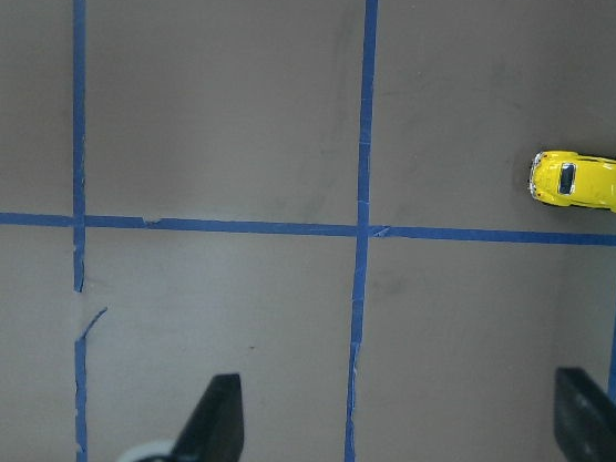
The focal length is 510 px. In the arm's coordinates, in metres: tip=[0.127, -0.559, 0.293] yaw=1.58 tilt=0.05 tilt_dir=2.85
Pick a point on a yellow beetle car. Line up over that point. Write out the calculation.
Yellow beetle car: pixel (565, 178)
Going straight down, the gripper lands at: (366, 247)
Offset right in the picture ≈ 0.162 m
Offset up in the picture ≈ 0.060 m
Picture right, in the arm's axes = (cos(yaw), sin(yaw)) = (cos(1.58), sin(1.58)) = (-0.009, 1.000)
Picture up, in the arm's axes = (-sin(yaw), cos(yaw)) = (-1.000, -0.009)
Move = offset right × picture right + offset up × picture up = 0.162 × (-0.009, 1.000) + 0.060 × (-1.000, -0.009) = (-0.061, 0.161) m
New position = tip + move = (0.127, -0.559) + (-0.061, 0.161) = (0.066, -0.398) m
Distance to move = √((-0.061)² + 0.161²) = 0.172 m
Lined up already (within 0.02 m)? 0.172 ≥ 0.02, so no
